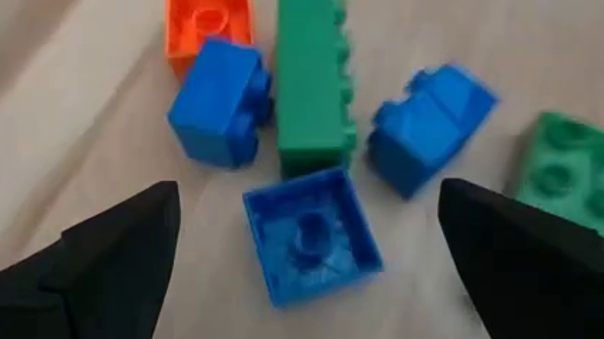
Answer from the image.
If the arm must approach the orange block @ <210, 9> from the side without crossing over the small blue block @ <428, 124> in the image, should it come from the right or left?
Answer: left
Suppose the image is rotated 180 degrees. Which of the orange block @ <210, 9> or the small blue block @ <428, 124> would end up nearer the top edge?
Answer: the small blue block
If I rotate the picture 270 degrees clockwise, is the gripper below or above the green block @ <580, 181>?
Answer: below
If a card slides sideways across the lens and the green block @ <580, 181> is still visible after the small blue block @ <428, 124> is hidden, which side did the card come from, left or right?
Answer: left
